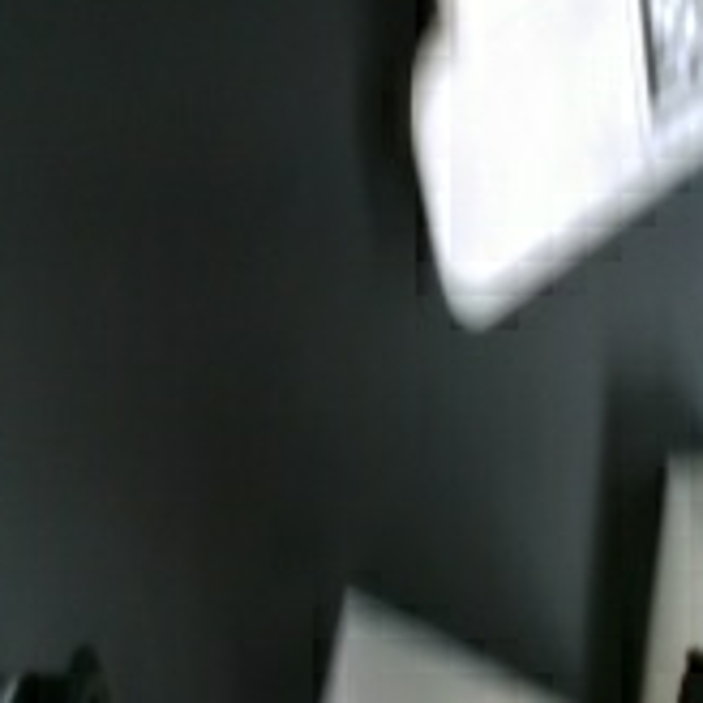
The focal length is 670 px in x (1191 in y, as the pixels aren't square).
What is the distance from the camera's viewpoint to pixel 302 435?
0.19 metres

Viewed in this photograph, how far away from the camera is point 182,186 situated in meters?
0.17

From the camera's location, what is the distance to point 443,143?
0.513 feet

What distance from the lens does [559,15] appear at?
15.2 centimetres

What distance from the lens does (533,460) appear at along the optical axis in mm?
203

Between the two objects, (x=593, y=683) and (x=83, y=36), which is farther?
(x=593, y=683)

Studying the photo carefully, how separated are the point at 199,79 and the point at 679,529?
0.15 meters

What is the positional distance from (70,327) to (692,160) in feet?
0.56

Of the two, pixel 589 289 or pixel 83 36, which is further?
pixel 589 289

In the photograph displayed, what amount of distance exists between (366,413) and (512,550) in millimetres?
54

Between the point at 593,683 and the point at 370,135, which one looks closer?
the point at 370,135

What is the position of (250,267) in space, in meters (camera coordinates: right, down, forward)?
(-0.027, -0.013, 0.182)

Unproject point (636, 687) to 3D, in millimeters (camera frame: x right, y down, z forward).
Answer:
(95, 63, 226)

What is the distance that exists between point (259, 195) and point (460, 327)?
0.197ft

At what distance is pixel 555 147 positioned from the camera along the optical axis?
159 mm

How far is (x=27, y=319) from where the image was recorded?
179 mm

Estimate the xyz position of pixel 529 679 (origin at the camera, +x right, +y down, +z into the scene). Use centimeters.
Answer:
(5.8, 6.0, 22.1)

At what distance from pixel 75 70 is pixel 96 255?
0.087ft

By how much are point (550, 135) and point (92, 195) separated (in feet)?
0.37

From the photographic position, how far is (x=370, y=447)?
197 mm

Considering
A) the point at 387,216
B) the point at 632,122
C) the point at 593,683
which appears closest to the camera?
the point at 632,122

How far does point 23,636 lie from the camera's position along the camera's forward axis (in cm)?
19.9

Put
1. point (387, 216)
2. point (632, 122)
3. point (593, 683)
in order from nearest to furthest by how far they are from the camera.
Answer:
point (632, 122) → point (387, 216) → point (593, 683)
